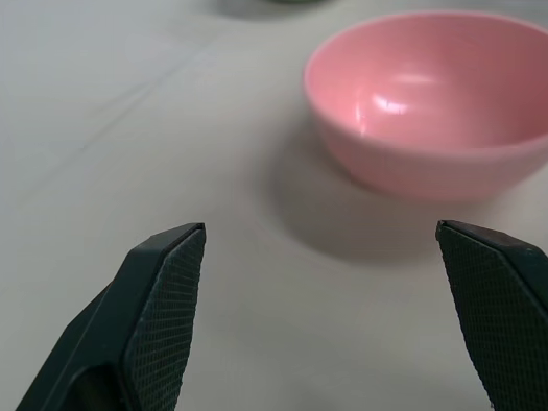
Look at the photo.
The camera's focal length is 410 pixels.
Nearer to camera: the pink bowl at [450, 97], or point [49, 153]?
the pink bowl at [450, 97]

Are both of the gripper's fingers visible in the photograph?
Yes, both are visible.

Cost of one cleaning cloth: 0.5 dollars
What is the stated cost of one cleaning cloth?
The stated cost of one cleaning cloth is 0.5 dollars.

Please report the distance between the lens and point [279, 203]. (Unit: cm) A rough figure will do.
approx. 22 cm

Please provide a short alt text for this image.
A gripper's two dark fingers are open above a pale surface near a pink bowl.

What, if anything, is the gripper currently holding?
Nothing.

